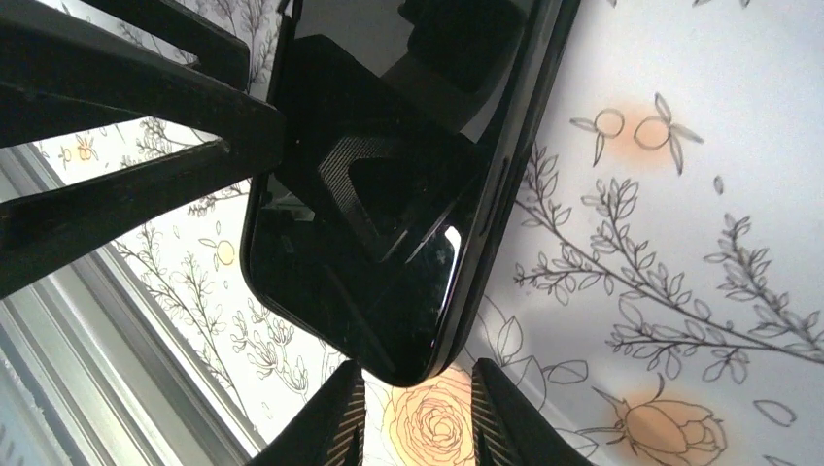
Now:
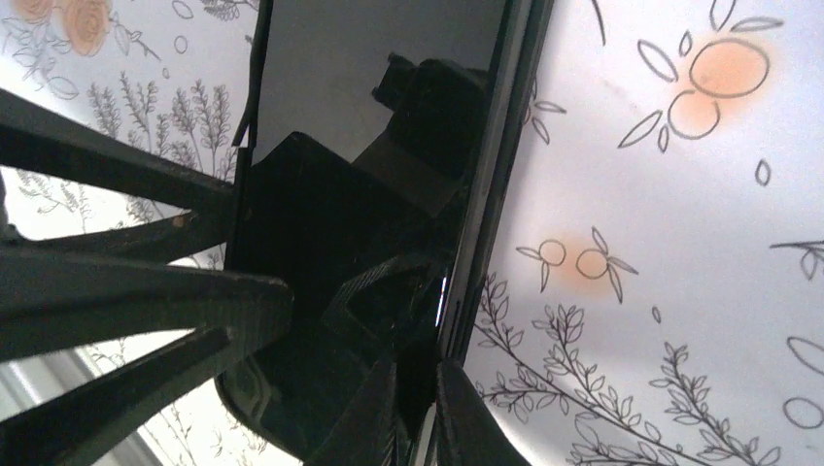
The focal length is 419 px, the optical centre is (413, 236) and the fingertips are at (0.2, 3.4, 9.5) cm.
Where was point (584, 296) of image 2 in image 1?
[640, 169]
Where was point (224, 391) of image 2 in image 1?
[249, 271]
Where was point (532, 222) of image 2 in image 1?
[589, 91]
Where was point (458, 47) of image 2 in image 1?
out of view
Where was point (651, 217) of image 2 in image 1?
[721, 81]
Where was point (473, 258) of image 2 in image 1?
[520, 134]
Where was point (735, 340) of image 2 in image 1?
[803, 210]
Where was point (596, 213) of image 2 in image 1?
[660, 77]
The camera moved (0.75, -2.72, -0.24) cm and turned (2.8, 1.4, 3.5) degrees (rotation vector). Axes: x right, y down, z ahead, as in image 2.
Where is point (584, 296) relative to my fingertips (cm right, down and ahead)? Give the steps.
In image 1: (640, 169)
Lens distortion: small
With the camera's turn undone = (640, 169) rotated by (-2.8, -1.4, -3.5) degrees = (622, 177)
Shift in y = 177 - 296 = -119 px
Pixels from centre = 177 - 236 = -59 px
Depth = (focal length * move down - pixels from centre * move ahead) / shift = (419 * (-2.72) - (-59) * (-0.24)) / (-119) = (-1139.68 - 14.16) / (-119) = -1153.84 / (-119) = 9.7 cm
Right of the camera = (x - centre x) * depth / focal length = (584 - 413) * 9.7 / 419 = 4.0 cm
Down from the camera = (y - centre y) * depth / focal length = (296 - 236) * 9.7 / 419 = 1.4 cm
Offset = (right, down, depth) - fingertips = (4.0, 1.4, 9.7) - (0.2, 3.4, 9.5) = (3.8, -2.0, 0.2) cm
Between the fingers? maybe
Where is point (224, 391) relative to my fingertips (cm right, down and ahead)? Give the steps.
In image 1: (249, 271)
Lens distortion: small
With the camera's turn undone = (249, 271) rotated by (-2.8, -1.4, -3.5) degrees = (239, 303)
Shift in y = 303 - 391 = -88 px
Pixels from centre = 303 - 236 = 67 px
Depth = (focal length * move down - pixels from centre * move ahead) / shift = (419 * (-2.72) - 67 * (-0.24)) / (-88) = (-1139.68 - (-16.08)) / (-88) = -1123.6 / (-88) = 12.8 cm
Right of the camera = (x - centre x) * depth / focal length = (224 - 413) * 12.8 / 419 = -5.8 cm
Down from the camera = (y - centre y) * depth / focal length = (391 - 236) * 12.8 / 419 = 4.7 cm
Offset = (right, down, depth) - fingertips = (-5.8, 4.7, 12.8) - (0.2, 3.4, 9.5) = (-6.0, 1.3, 3.3) cm
Between the fingers? no
